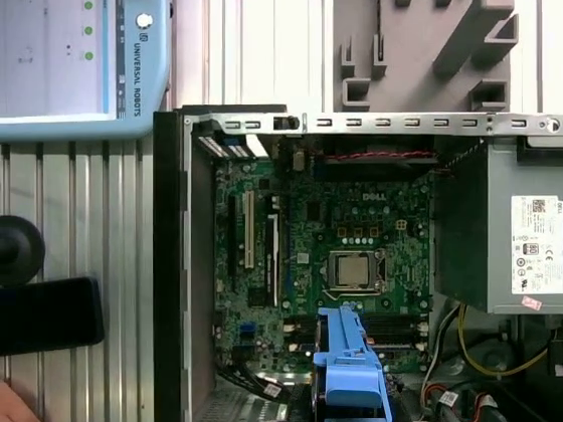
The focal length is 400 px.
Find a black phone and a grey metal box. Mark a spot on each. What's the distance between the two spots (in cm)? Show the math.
Black phone: pixel (50, 315), depth ≈ 45.8 cm
Grey metal box: pixel (477, 240), depth ≈ 33.5 cm
Offset in the image plane ≈ 45.3 cm
Depth offset = 45.8 - 33.5 = 12.3 cm
Total distance = √(offset in the image plane² + depth offset²) = √(45.3² + 12.3²) = 46.9 cm
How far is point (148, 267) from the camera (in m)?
0.470
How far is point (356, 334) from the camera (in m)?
0.205
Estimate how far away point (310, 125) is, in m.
0.297
